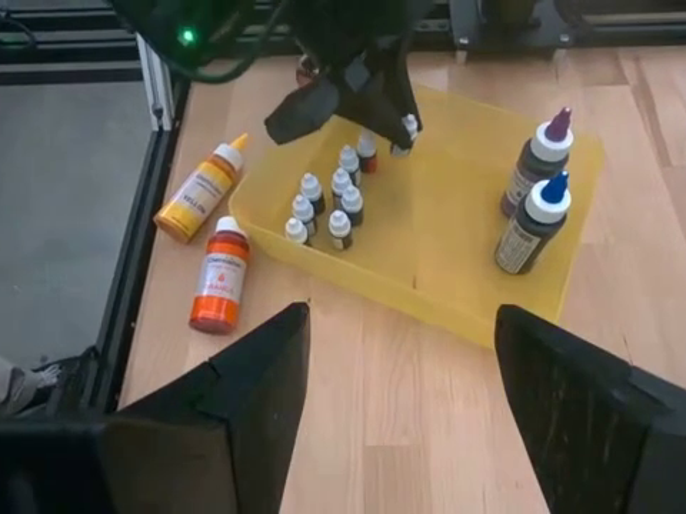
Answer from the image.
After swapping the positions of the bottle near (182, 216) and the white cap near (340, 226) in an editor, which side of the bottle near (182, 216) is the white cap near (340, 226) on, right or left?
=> left
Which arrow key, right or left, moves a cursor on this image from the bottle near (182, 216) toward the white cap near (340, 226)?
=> right
